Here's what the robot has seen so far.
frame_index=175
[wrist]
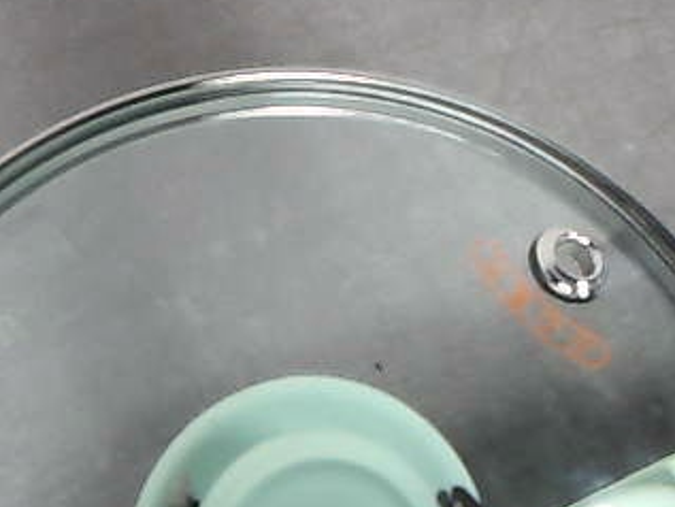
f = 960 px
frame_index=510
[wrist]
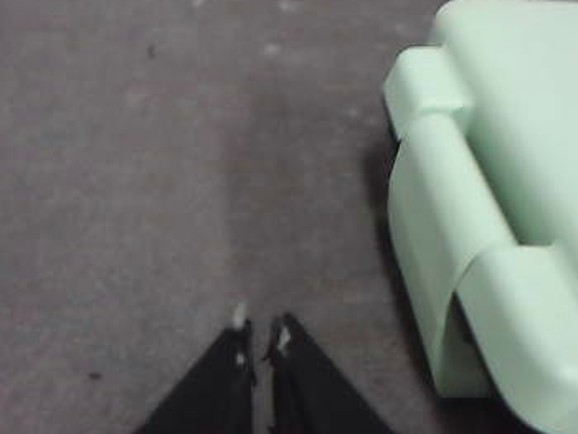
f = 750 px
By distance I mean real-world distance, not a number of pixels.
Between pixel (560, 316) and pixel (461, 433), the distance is 0.08 m.
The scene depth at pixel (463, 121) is 0.28 m.
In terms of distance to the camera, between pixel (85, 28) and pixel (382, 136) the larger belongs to pixel (85, 28).
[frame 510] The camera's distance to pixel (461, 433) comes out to 0.26 m.
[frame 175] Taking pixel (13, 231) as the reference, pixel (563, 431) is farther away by 0.24 m.
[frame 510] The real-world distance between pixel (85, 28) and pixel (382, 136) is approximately 0.20 m.
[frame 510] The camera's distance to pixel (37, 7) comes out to 0.48 m.
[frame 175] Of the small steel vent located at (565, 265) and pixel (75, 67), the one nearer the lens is the small steel vent located at (565, 265).
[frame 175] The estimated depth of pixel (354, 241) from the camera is 0.43 m.
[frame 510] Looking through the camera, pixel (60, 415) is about 0.25 m away.
